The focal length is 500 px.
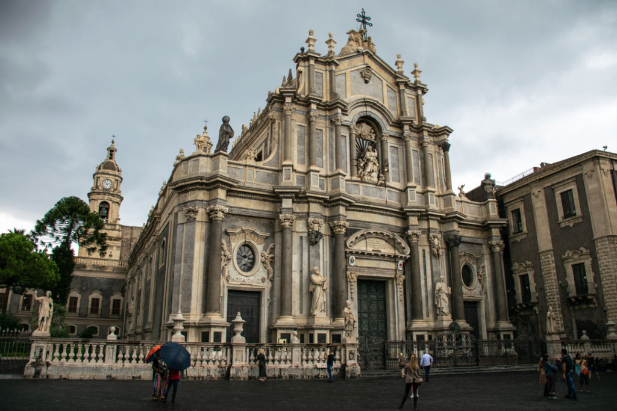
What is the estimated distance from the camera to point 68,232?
38.7 metres

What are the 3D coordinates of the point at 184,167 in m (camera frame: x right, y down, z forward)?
(-5.83, -1.78, 23.34)

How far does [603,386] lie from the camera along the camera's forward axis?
15977mm

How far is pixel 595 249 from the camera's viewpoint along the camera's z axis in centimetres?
2495

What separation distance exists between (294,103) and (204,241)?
28.1ft

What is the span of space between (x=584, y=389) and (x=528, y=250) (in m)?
15.2

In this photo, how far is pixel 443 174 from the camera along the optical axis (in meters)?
29.1

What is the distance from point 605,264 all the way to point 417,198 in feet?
31.6

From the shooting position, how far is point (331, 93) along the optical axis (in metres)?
26.5

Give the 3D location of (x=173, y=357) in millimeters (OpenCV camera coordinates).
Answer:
(-2735, 3070, 10078)

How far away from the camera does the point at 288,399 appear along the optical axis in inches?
459

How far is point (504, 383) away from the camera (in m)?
16.5

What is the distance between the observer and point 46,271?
33781 millimetres

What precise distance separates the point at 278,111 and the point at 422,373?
14405 mm

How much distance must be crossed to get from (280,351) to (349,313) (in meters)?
5.80

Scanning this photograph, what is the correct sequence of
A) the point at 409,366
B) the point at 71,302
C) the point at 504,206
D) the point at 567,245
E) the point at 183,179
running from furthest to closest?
the point at 71,302, the point at 504,206, the point at 567,245, the point at 183,179, the point at 409,366

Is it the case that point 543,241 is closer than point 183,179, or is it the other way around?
point 183,179

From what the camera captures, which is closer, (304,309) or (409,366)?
(409,366)

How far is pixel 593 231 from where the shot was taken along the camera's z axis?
82.4ft

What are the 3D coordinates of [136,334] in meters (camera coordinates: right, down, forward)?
(-11.04, 8.31, 31.98)

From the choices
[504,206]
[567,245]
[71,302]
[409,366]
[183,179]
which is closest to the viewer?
[409,366]

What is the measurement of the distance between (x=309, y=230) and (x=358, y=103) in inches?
326

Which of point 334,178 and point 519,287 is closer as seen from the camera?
point 334,178
